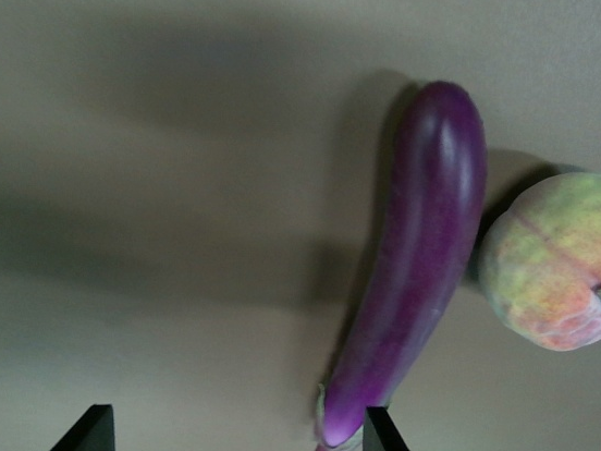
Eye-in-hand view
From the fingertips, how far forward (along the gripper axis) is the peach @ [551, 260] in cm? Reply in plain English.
1.4 centimetres more.

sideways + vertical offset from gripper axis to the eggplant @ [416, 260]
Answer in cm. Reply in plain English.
It's 7.7 centimetres right and 5.7 centimetres up.

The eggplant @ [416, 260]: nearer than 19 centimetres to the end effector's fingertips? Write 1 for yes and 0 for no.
1

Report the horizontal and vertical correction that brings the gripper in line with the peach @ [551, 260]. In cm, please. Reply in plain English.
I'd say 12.8 centimetres right and 5.9 centimetres up.

